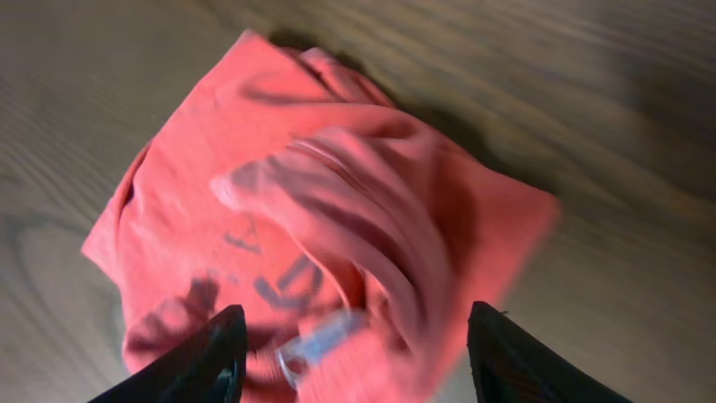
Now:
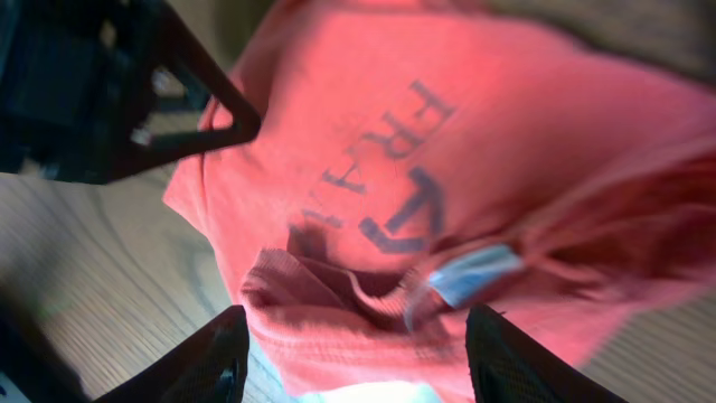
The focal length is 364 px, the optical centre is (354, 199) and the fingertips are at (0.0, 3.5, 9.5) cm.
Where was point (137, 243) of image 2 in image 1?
[54, 295]
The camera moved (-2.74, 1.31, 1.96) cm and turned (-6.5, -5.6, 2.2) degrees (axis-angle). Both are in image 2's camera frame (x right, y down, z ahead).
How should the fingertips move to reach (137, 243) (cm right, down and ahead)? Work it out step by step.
Same point in image 1: (54, 295)
Lens distortion: small
With the camera's turn undone = (54, 295) rotated by (6.5, 5.6, -2.2) degrees = (118, 257)
Parallax in x = 118 - 137 = -19 px
Pixels from centre = 118 - 354 = -236 px
Depth = (focal length * move right - pixels from centre * move ahead) / parallax = (364 * (-2.74) - (-236) * 1.96) / (-19) = (-997.36 - (-462.56)) / (-19) = -534.8 / (-19) = 28.1 cm
Right of the camera ≈ -17.0 cm
Down from the camera ≈ 3.4 cm
Offset = (right, down, depth) - fingertips = (-17.0, 3.4, 28.1) - (0.0, 3.5, 9.5) = (-17.0, -0.1, 18.6) cm
Is that point where the fingertips would close? no
